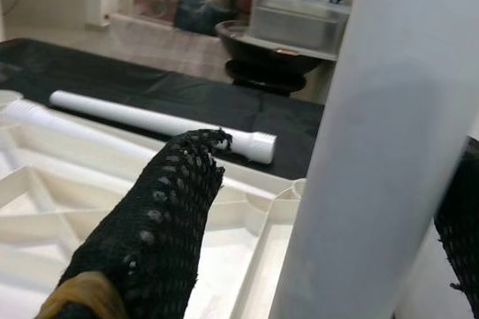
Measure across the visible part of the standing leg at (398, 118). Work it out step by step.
Real size ≈ 2.9 cm
Edges: (330, 90), (464, 145)
Size in pixels = √((464 - 330)² + (145 - 90)²) = 145 px
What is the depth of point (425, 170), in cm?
6.9
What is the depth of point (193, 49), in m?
1.162
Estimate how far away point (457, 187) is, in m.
0.077
